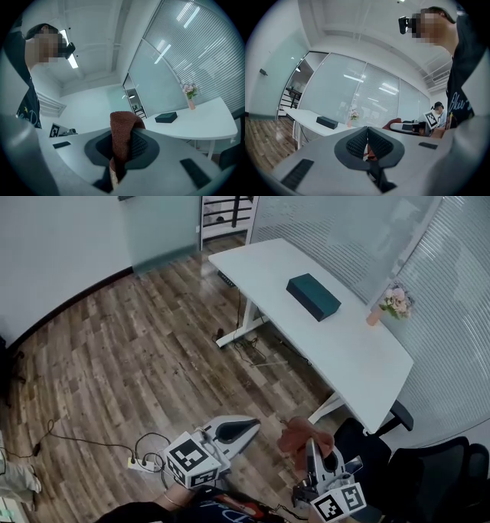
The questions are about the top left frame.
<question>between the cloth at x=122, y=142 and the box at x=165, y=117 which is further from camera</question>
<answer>box</answer>
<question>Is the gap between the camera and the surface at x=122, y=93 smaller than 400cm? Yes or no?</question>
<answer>Yes.</answer>
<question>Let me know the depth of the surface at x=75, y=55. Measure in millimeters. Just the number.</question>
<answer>1446</answer>
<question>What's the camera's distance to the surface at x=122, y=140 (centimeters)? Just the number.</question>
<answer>6.9</answer>
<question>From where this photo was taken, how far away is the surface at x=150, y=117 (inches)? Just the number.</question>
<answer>45.0</answer>
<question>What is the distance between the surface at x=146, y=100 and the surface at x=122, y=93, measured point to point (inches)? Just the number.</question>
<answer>52.5</answer>
